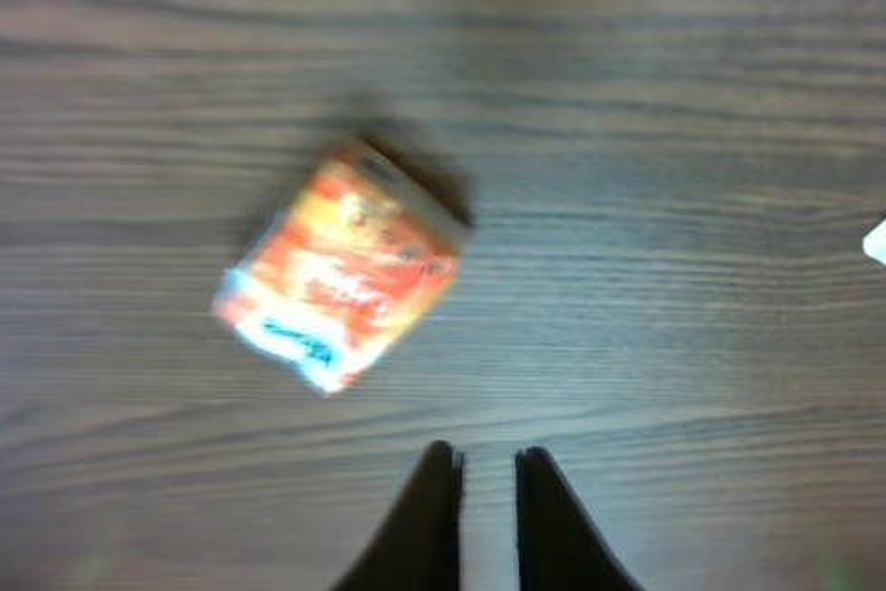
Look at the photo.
The remaining forward travel before the fingers are even with the orange packet is 90 millimeters.
The lateral move that lines the hand up with the orange packet is 48 millimeters left.
